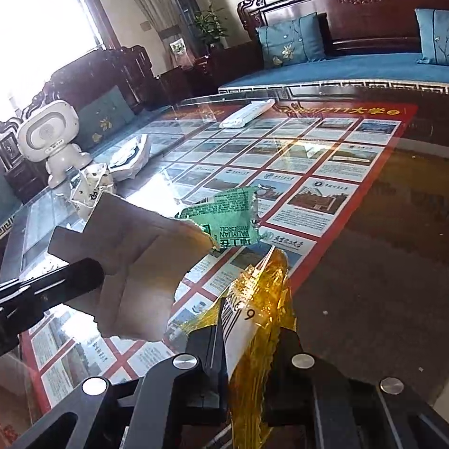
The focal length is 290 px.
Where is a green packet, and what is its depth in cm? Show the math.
Pixel: (227, 215)
Endpoints: (215, 195), (222, 248)
Size in pixels = sqrt((222 - 215)^2 + (248 - 195)^2) = 53 px
Real size: about 5.6 cm
Distance from the camera = focal length * real size / size in pixels = 290 * 5.6 / 53 = 30.6 cm
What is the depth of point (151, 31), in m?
2.02
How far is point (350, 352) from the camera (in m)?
0.18
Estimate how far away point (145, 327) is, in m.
0.18
